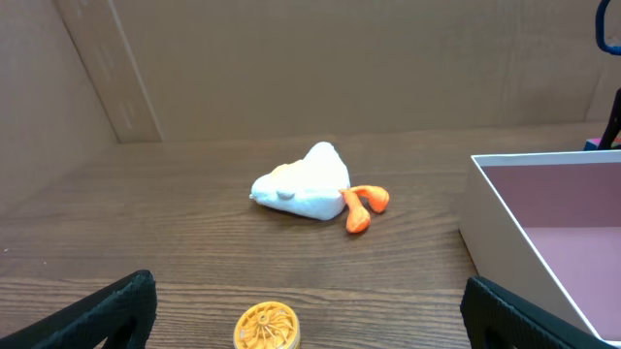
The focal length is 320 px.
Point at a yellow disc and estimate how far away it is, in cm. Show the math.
Location: (268, 324)
Endpoints: (237, 325), (298, 325)
Span in pixels = 298 - 237 = 61 px
Actual span ≈ 4.9 cm
Depth = focal length × actual span / span in pixels = 320 × 4.9 / 61 = 25.7 cm
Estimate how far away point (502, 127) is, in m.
0.568
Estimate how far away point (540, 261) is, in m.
0.186
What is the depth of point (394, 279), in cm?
30.0
